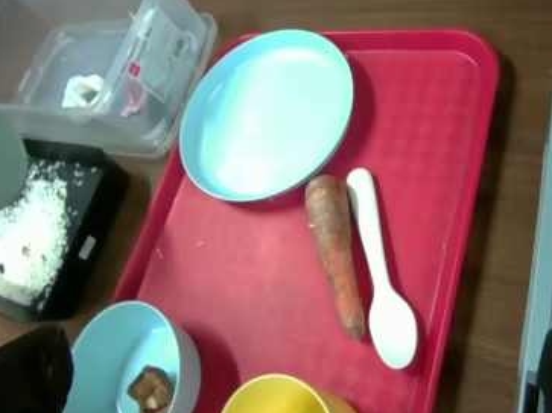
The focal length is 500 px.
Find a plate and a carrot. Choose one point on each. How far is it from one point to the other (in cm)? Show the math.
Plate: pixel (268, 111), depth: about 48.7 cm
Carrot: pixel (326, 198), depth: about 38.5 cm
Difference across the image: about 9.5 cm
Depth difference = 48.7 - 38.5 = 10.2 cm
Distance = sqrt(difference across the image^2 + depth difference^2) = sqrt(9.5^2 + 10.2^2) = 13.9 cm
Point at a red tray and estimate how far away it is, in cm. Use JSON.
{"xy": [224, 267], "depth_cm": 43.6}
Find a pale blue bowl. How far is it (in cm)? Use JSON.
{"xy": [130, 339], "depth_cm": 42.4}
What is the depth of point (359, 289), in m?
0.366
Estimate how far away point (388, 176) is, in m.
0.405
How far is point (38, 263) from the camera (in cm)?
53.8
